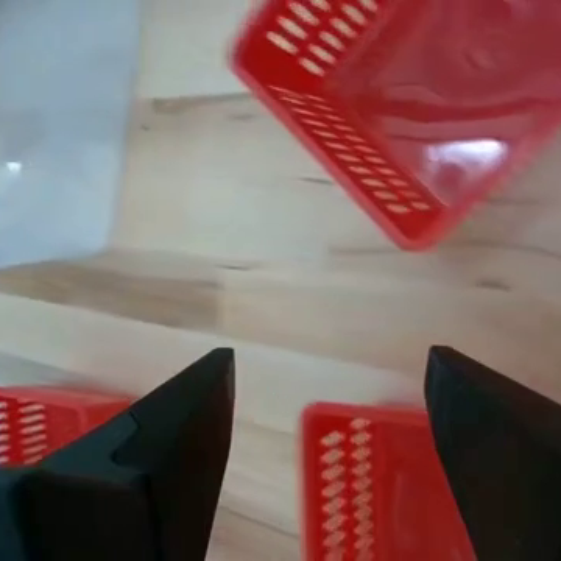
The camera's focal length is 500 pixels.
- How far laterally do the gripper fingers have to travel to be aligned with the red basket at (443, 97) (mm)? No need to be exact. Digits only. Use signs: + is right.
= 68
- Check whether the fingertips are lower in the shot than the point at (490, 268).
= yes
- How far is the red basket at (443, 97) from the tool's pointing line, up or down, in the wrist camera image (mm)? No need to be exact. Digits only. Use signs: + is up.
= 55
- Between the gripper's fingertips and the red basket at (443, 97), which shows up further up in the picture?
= the red basket at (443, 97)
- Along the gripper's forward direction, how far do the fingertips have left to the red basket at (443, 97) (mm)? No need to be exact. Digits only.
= 157
